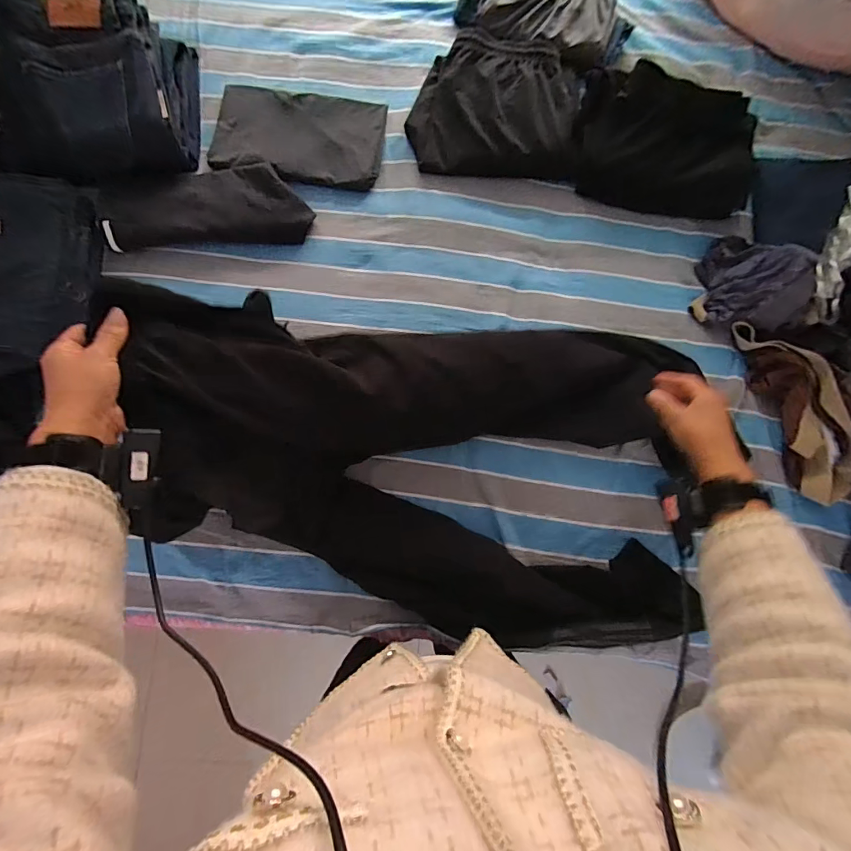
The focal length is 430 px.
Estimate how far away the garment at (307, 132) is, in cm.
77.9
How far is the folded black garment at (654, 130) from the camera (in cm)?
74.8
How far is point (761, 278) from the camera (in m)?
0.66
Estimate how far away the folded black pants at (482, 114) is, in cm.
77.3
